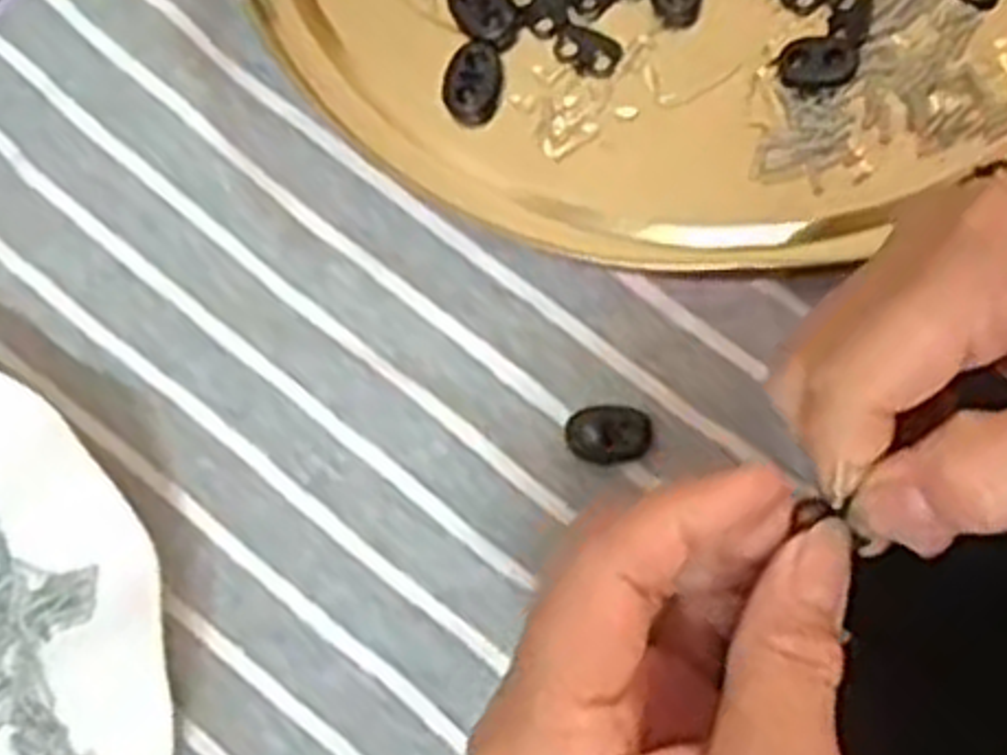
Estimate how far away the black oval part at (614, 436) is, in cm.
36.4
